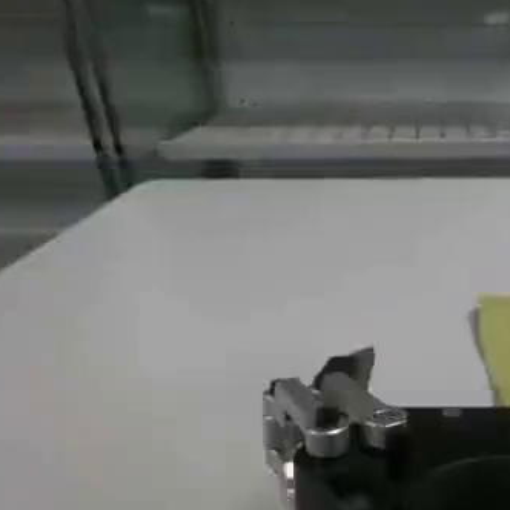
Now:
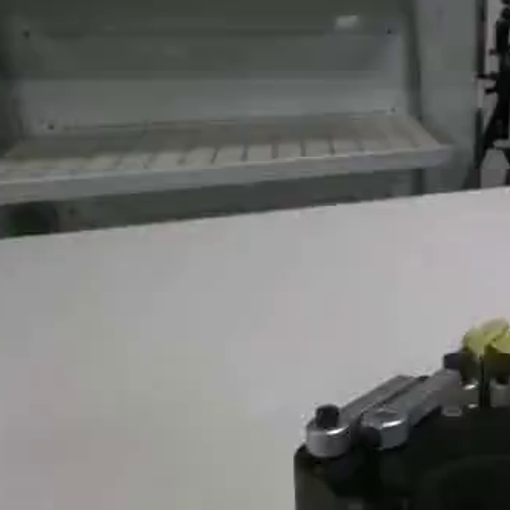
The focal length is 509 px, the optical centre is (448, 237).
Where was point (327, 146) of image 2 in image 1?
[465, 131]
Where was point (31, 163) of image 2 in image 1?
[227, 130]
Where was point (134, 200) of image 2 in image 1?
[297, 169]
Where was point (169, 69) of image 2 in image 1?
[337, 56]
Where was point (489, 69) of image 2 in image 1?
out of view
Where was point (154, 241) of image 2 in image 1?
[319, 195]
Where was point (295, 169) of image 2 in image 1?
[435, 151]
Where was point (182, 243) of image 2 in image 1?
[340, 198]
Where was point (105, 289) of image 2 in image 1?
[282, 226]
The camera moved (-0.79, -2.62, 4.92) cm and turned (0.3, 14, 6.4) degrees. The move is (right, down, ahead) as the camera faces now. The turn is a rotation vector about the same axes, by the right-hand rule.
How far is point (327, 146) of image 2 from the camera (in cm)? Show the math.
In image 1: (465, 131)
Lens distortion: small
Corrected for the turn = (465, 131) rotated by (-0.3, -14, -6.4) degrees = (327, 137)
Parallax in y = 137 − 146 = -9 px, too small to triangulate
Estimated depth ≈ 108.5 cm
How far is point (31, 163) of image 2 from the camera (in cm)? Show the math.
In image 1: (227, 130)
Lens distortion: too large to triangulate
Estimated depth ≈ 95.0 cm
